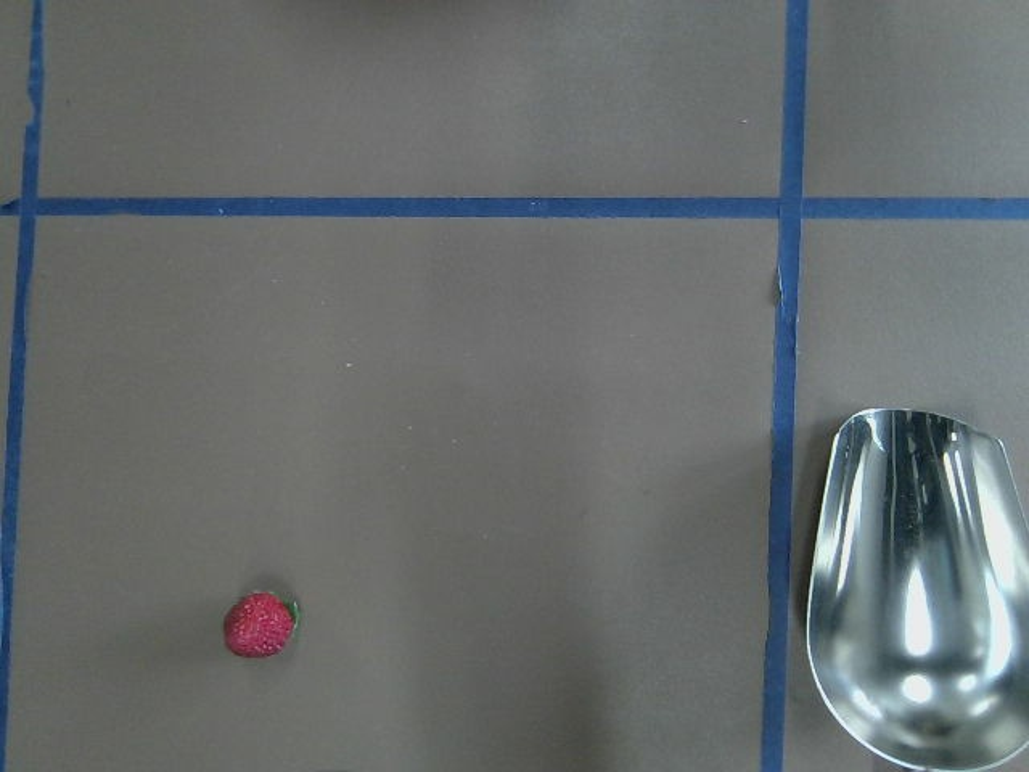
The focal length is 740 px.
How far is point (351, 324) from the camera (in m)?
0.38
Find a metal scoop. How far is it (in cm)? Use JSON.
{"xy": [920, 571], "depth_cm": 32.4}
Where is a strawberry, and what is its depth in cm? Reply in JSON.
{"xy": [259, 626], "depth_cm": 35.3}
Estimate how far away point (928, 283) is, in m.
0.34
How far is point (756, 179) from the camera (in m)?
0.35
